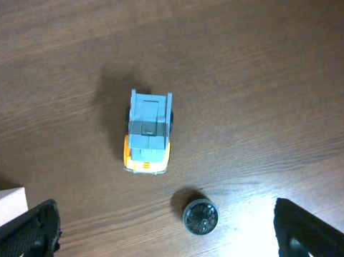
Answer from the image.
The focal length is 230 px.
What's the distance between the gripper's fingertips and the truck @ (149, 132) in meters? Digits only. 0.17
